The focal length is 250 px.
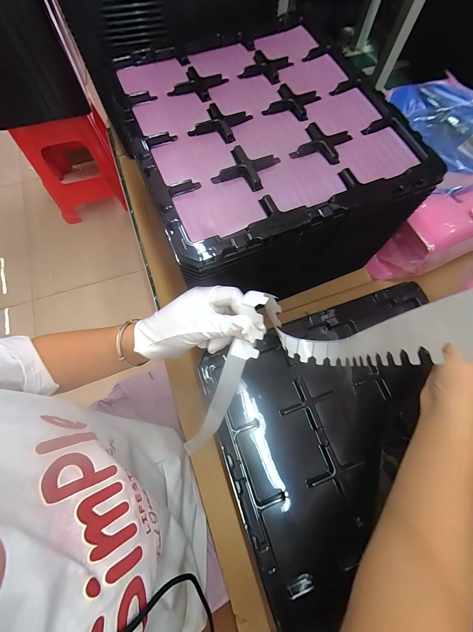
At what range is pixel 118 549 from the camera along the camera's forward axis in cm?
21.9

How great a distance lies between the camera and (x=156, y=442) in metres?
0.444

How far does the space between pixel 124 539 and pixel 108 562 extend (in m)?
0.023

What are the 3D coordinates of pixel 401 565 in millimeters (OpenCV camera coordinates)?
(139, 209, 214)

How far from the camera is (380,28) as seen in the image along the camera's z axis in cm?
69.8

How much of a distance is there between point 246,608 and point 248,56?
0.758m

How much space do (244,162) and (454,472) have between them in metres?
0.375

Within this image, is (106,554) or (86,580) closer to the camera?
(86,580)

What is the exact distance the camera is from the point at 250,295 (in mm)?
271

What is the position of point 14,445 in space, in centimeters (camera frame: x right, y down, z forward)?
(-18.5, 10.8, 21.2)

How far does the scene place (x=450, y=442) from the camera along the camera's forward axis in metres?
0.233

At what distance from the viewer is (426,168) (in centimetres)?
30.0

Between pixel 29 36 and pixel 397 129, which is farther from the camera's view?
pixel 29 36

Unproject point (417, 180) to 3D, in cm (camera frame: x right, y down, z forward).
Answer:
(21.1, -15.8, 29.7)

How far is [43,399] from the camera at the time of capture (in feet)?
0.968

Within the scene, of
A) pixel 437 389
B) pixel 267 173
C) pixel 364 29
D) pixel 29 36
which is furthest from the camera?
pixel 29 36

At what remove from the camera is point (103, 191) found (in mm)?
1292

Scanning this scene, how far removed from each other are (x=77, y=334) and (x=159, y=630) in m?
0.324

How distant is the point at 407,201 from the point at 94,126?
121.5 cm

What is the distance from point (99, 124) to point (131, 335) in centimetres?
122.0

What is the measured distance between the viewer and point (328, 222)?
0.963 feet

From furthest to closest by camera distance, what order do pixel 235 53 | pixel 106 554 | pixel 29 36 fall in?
pixel 29 36
pixel 235 53
pixel 106 554

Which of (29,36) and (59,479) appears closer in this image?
(59,479)
